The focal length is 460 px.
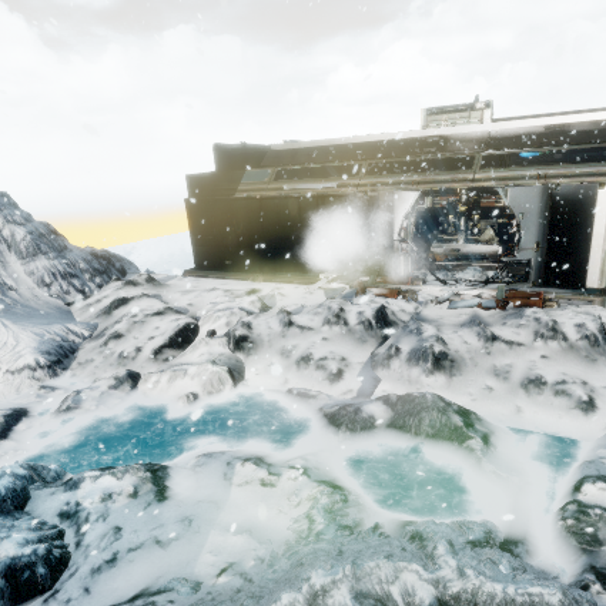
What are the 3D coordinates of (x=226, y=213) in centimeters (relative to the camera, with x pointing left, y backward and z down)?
(283, -1742, -331)

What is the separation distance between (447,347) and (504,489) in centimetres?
368

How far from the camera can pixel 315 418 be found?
8961 mm

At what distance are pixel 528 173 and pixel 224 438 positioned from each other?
1049cm

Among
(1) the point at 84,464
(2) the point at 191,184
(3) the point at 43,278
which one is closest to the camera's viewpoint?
(1) the point at 84,464

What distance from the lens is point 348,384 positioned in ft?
32.2

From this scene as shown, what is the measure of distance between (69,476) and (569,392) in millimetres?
9060

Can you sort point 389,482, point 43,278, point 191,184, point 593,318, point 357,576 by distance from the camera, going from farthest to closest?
point 191,184, point 43,278, point 593,318, point 389,482, point 357,576

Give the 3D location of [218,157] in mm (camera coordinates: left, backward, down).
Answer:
(3479, -19709, -6049)

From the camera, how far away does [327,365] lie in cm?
1025

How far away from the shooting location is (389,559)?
4953mm

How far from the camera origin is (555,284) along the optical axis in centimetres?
1241

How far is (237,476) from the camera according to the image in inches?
285

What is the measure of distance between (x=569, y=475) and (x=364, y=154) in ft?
41.5

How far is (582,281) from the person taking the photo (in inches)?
474

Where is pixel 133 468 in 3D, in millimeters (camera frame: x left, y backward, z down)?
(2663, -7180, 2622)

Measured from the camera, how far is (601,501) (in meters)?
5.76

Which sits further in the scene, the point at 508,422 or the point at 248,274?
the point at 248,274

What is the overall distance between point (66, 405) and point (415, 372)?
7645mm

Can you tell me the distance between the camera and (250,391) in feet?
34.3

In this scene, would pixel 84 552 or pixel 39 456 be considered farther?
pixel 39 456

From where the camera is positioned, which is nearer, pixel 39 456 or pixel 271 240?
pixel 39 456

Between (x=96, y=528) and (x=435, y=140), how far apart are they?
14.6 metres
